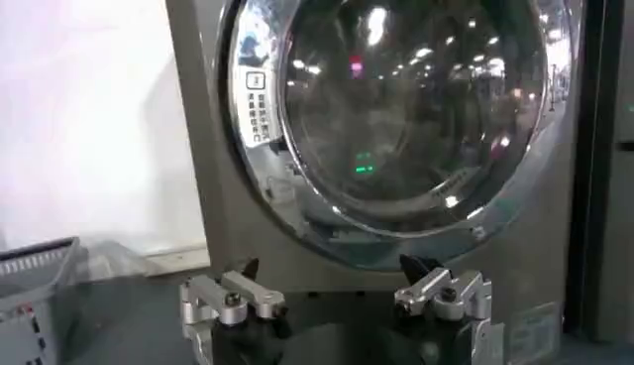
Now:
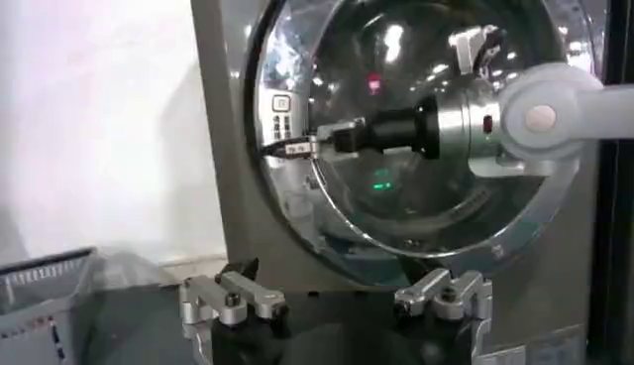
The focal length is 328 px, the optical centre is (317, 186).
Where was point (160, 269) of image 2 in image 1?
[145, 259]
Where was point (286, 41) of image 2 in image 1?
[260, 15]
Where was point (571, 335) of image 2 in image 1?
[547, 312]
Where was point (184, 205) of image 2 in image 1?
[169, 194]
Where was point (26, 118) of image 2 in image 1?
out of view
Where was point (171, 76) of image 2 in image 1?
[152, 62]
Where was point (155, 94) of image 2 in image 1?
[135, 81]
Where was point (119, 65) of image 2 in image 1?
[97, 51]
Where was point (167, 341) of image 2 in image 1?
[153, 330]
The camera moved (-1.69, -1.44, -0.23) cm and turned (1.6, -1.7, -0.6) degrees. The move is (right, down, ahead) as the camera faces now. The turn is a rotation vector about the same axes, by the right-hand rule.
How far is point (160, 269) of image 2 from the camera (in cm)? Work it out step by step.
Match in image 1: (145, 259)
Lens distortion: small
Corrected for the turn = (145, 259) rotated by (-1.6, 1.7, 0.6) degrees = (155, 266)
Parallax in x = 155 − 160 = -5 px, too small to triangulate
Depth ≈ 132.4 cm
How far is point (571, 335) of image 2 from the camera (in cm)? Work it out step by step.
Match in image 1: (547, 312)
Lens distortion: small
Corrected for the turn = (547, 312) rotated by (-1.6, 1.7, 0.6) degrees = (563, 328)
Parallax in x = 563 − 571 = -8 px, too small to triangulate
Depth ≈ 64.8 cm
